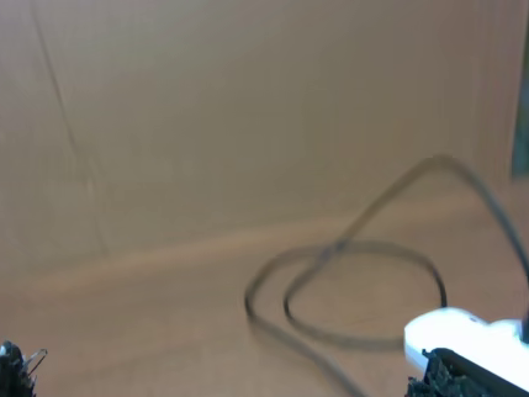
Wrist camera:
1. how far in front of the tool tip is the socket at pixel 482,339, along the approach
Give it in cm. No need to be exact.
15
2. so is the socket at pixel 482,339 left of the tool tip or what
nope
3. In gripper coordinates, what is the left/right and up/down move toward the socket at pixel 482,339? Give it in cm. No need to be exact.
right: 18, down: 12
